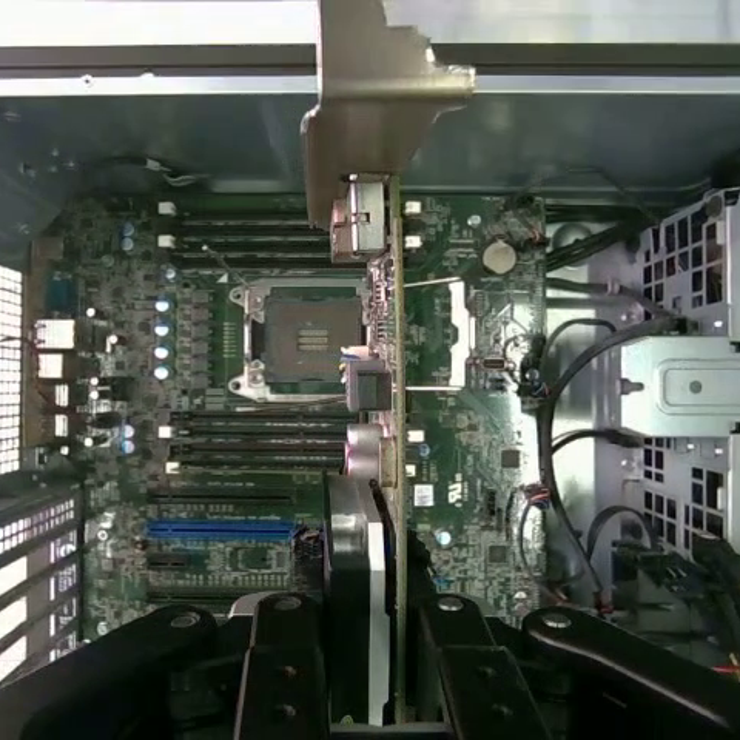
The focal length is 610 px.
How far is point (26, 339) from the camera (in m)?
0.344
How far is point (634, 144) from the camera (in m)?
0.289
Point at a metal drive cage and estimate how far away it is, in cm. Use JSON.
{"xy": [702, 386], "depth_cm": 29.0}
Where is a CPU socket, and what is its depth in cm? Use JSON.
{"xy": [301, 332], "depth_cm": 37.2}
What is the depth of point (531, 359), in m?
0.370
